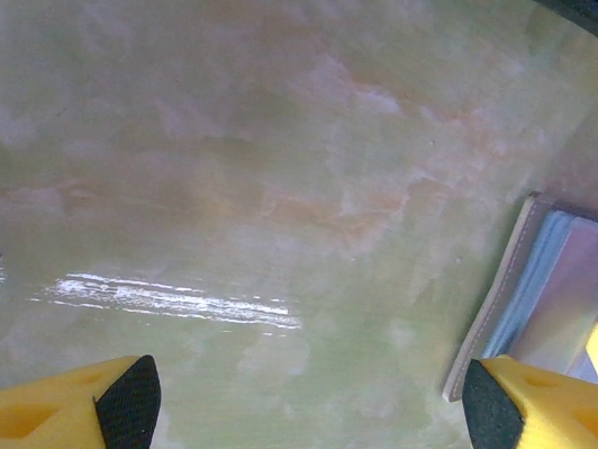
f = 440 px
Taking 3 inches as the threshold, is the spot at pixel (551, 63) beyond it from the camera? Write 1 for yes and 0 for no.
1
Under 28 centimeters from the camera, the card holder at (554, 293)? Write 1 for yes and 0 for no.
1
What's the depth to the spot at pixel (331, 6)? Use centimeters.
12.7 centimeters
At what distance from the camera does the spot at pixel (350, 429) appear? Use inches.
7.5 inches
